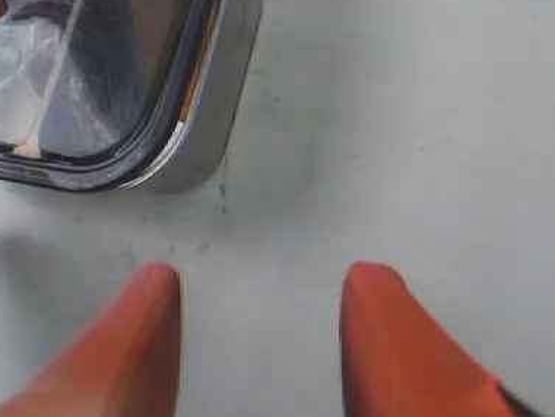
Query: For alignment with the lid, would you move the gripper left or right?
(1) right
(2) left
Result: 2
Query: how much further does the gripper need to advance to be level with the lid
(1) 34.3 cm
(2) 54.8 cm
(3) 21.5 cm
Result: 3
